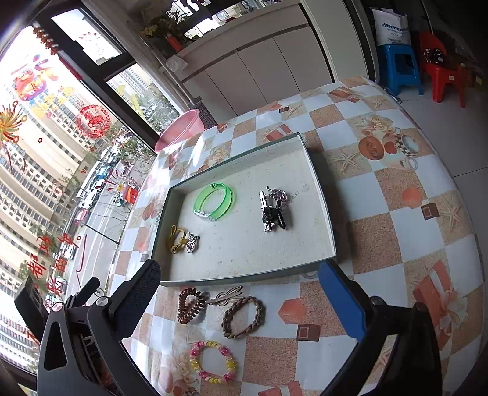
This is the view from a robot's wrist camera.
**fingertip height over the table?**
I'd estimate 10.9cm.

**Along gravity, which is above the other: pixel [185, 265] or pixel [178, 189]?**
It's pixel [178, 189].

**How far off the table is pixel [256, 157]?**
It's 1.7cm up.

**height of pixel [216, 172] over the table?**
It's 2.0cm up.

